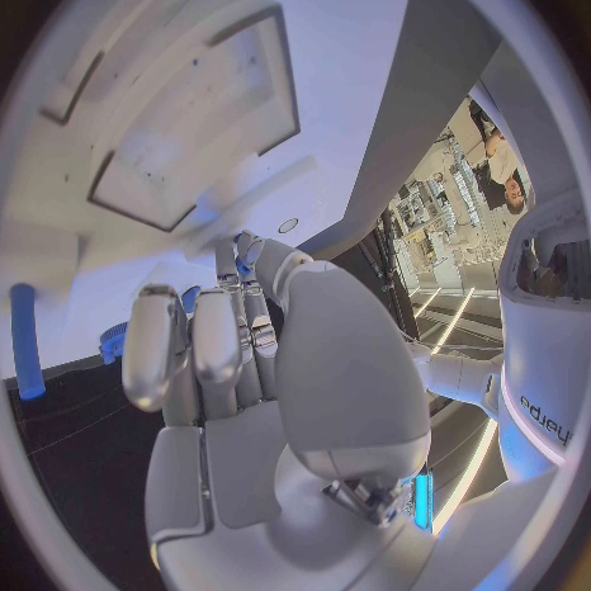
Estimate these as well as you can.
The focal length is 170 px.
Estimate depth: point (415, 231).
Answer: I'd estimate 254.2 centimeters.
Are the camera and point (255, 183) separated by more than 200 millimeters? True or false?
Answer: False
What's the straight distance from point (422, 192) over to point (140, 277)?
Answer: Just about 362.7 centimeters.
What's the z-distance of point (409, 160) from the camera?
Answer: I'd say 17.2 centimeters.
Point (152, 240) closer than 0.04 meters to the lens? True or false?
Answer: False
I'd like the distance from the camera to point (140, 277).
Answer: Roughly 9.9 centimeters from the viewpoint.
